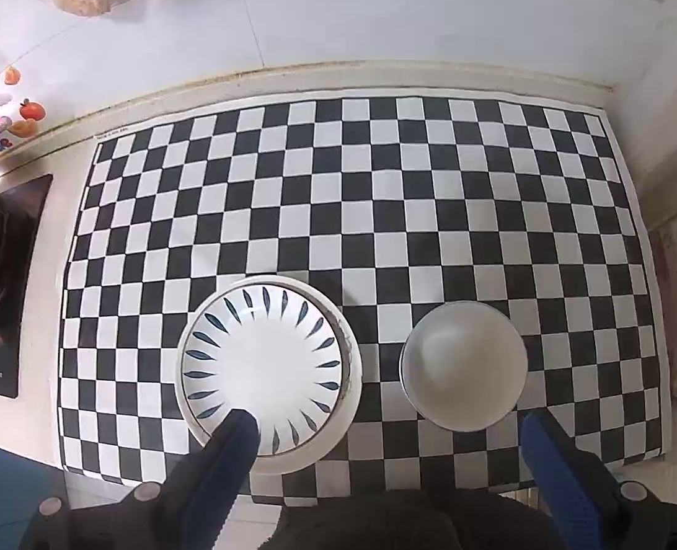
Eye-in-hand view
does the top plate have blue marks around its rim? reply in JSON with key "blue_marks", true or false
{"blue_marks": true}

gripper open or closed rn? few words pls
Open, fingers spread apart

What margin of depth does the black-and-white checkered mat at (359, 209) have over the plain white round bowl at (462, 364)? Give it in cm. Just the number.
13.9

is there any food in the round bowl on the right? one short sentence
No, the bowl is empty.

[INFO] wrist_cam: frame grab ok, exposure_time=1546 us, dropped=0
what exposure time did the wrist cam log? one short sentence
The logged exposure time was 1546 us.

